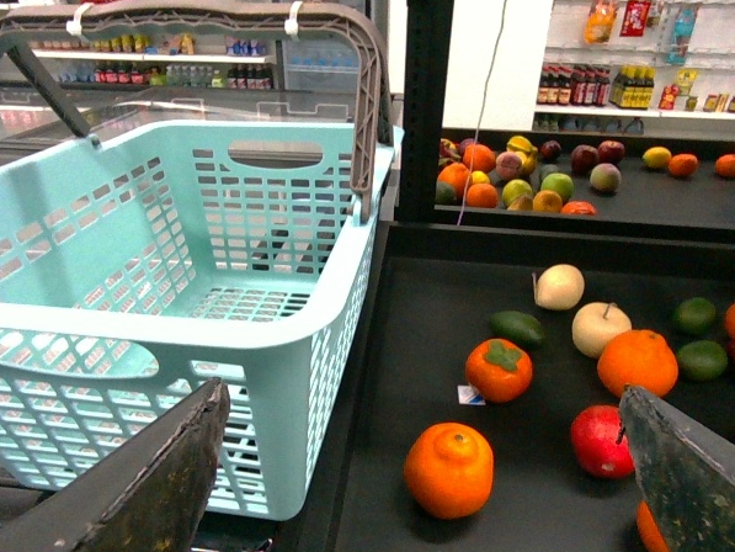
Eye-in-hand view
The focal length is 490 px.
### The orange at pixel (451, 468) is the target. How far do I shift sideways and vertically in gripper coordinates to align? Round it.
Right: 6 centimetres, down: 32 centimetres.

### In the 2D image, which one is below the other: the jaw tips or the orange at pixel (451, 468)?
The orange at pixel (451, 468).

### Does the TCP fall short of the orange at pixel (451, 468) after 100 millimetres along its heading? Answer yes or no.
Yes.

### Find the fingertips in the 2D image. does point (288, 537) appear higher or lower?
Lower.

